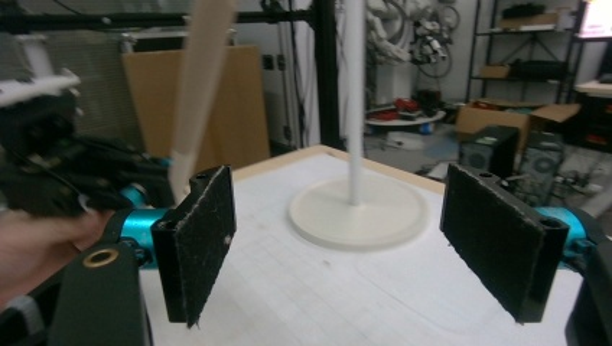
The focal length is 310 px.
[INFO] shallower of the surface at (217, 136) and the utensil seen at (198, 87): utensil seen at (198, 87)
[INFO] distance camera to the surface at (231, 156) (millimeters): 1989
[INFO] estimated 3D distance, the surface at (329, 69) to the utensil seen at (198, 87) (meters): 1.36
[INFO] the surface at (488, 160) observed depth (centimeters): 152
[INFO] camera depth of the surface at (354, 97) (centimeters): 41
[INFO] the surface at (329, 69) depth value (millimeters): 1446
